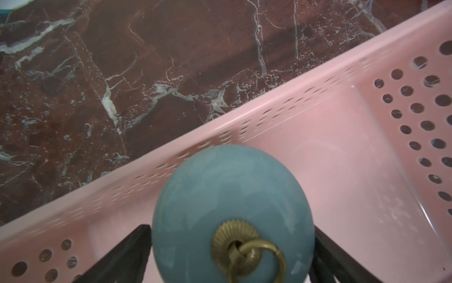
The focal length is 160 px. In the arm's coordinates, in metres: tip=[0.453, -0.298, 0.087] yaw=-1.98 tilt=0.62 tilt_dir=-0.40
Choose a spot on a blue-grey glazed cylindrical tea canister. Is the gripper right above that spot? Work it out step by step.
Blue-grey glazed cylindrical tea canister: at (232, 196)
Where the gripper would land: (225, 230)
Error right in the picture ≈ 0.003 m
Error up in the picture ≈ 0.023 m
Picture right, in the arm's axes = (cos(yaw), sin(yaw)) = (cos(-1.98), sin(-1.98)) = (-0.398, -0.917)
Picture up, in the arm's axes = (-sin(yaw), cos(yaw)) = (0.917, -0.398)
Move = error right × picture right + error up × picture up = 0.003 × (-0.398, -0.917) + 0.023 × (0.917, -0.398) = (0.020, -0.012) m
New position = tip + move = (0.453, -0.298) + (0.020, -0.012) = (0.473, -0.310) m
Distance to move = √(0.020² + (-0.012)²) = 0.023 m
Lined up (within 0.02 m)? 0.023 ≥ 0.02, so no
